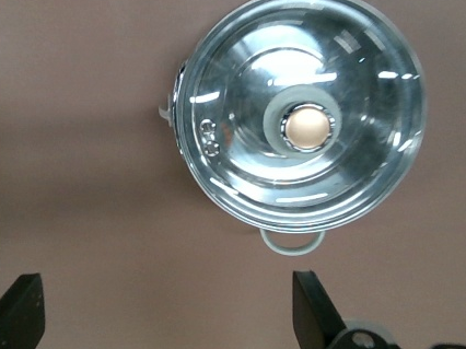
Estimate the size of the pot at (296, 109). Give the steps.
Actual span ≈ 24.4 cm
Edges: (217, 203), (387, 17)
Apparent span = sqrt((387 - 217)^2 + (203 - 17)^2) = 252 px
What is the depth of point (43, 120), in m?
0.569
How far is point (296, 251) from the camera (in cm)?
47.7
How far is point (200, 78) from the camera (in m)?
0.468
